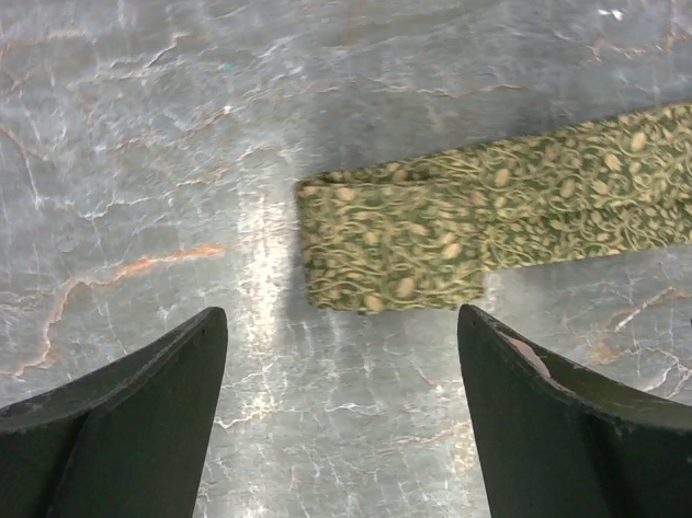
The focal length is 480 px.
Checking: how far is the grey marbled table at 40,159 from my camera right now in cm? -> 21.9cm
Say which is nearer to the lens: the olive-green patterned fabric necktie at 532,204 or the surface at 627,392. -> the surface at 627,392
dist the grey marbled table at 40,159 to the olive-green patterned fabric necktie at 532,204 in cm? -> 22.4cm
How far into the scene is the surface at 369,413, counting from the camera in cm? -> 22.9cm
